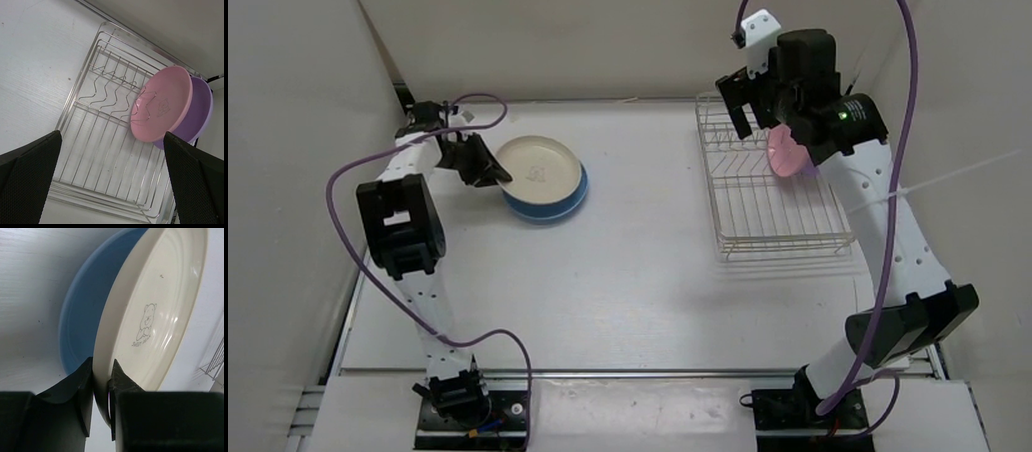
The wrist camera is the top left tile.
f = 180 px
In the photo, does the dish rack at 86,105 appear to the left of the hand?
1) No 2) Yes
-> 2)
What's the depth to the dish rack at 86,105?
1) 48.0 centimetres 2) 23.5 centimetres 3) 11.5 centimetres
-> 1)
